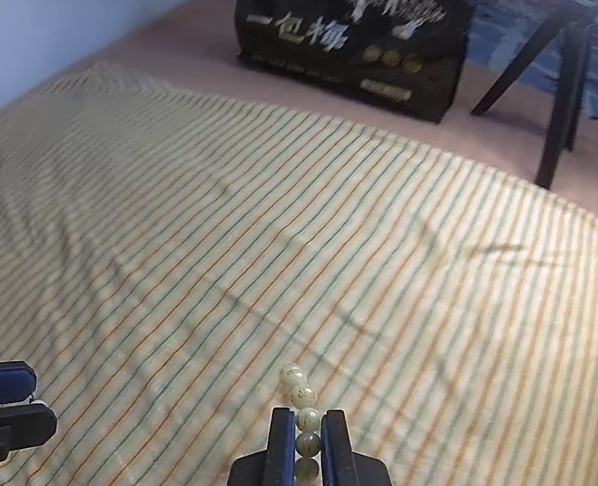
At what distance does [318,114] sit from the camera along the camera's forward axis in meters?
0.366

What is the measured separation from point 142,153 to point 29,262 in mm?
125

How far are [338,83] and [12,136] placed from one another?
13.14 inches

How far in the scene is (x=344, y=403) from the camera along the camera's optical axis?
0.192 m

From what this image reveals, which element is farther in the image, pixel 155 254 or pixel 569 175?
pixel 569 175

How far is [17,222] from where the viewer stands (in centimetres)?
27.4

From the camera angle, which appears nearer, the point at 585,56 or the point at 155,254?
the point at 155,254

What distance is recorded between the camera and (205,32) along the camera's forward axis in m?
0.526

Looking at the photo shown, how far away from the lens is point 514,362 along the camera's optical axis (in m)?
0.209

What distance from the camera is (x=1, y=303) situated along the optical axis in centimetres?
22.6

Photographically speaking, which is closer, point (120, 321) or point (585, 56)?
point (120, 321)

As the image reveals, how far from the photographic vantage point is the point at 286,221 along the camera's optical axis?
27.5cm

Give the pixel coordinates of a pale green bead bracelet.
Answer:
[305,428]

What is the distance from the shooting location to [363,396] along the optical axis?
0.195 m

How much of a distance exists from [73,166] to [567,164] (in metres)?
0.459

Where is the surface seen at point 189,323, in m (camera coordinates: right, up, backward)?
(-0.060, -0.042, -0.223)

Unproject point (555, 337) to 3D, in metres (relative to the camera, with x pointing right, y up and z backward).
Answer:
(0.155, -0.052, -0.219)

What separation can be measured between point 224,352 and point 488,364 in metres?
0.141
